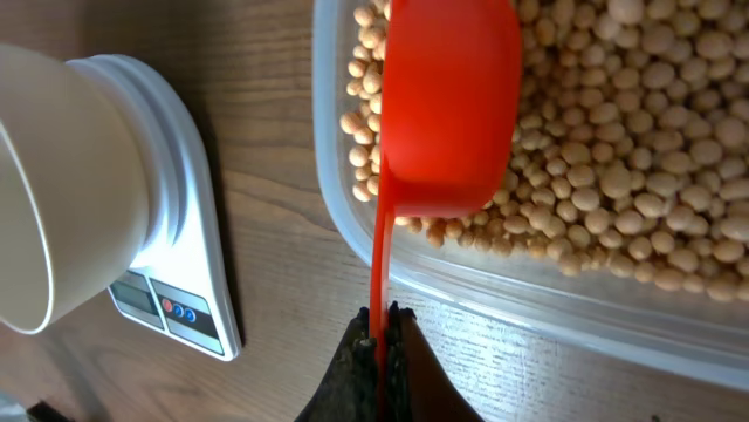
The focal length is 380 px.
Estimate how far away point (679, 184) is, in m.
0.101
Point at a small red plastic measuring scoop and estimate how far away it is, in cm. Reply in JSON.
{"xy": [451, 86], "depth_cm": 8.6}
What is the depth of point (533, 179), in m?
0.114
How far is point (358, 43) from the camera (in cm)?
11.2
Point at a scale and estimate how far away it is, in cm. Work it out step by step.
Location: (170, 293)
Edges: (127, 57), (179, 342)
Size in the image = sqrt((179 - 127)^2 + (342 - 57)^2) = 290 px
Actual size ≈ 21.8 cm
Distance from the camera = focal length * actual size / size in the image = 380 * 21.8 / 290 = 28.6 cm
